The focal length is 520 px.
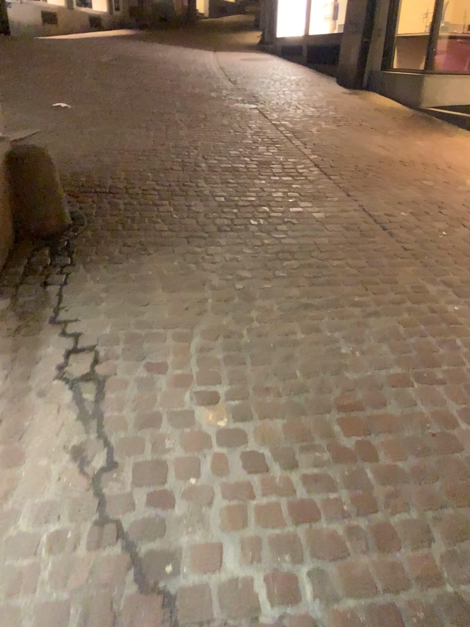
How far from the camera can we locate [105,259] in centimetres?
276

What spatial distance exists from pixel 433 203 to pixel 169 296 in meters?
2.41

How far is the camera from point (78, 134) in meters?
4.91

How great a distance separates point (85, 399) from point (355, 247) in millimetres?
1918

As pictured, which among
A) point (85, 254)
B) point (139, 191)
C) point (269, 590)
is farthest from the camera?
point (139, 191)

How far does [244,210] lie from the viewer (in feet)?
11.5

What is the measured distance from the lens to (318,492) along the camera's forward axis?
153 centimetres

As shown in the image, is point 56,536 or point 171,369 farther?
point 171,369

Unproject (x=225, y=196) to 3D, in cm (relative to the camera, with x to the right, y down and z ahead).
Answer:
(-6, -79, 371)

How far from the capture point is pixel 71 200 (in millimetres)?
3406

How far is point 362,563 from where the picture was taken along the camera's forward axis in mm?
1349

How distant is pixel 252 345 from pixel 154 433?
624mm

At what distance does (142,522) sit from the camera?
1415mm

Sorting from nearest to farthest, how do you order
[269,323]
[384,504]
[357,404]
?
[384,504]
[357,404]
[269,323]

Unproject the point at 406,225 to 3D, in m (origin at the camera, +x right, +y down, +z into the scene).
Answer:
(1.16, -0.55, 3.48)

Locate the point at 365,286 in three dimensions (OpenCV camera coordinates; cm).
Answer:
(68, -10, 268)

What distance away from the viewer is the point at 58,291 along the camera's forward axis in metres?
2.44

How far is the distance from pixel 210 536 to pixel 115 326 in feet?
3.56

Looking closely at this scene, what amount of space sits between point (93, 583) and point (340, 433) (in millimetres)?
889

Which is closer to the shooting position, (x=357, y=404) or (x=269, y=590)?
(x=269, y=590)

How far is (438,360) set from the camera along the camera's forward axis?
214 cm

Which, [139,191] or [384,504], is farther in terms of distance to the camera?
[139,191]

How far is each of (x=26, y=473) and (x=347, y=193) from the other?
3150 mm
